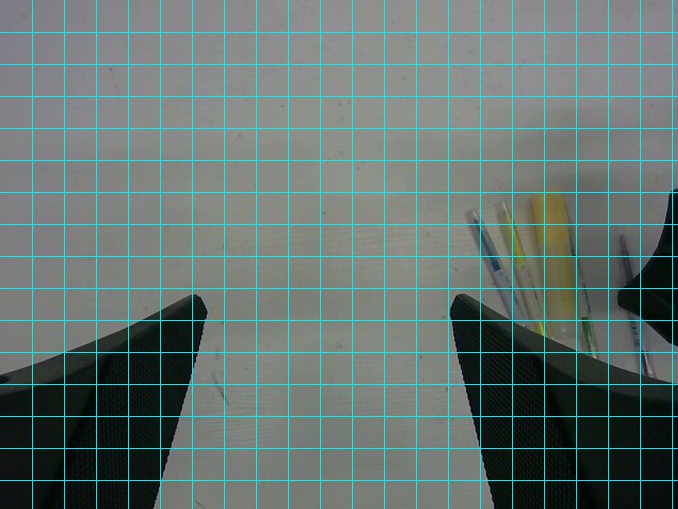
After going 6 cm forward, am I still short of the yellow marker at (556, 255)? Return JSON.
{"answer": true}
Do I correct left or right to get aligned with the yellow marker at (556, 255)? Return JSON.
{"answer": "right"}
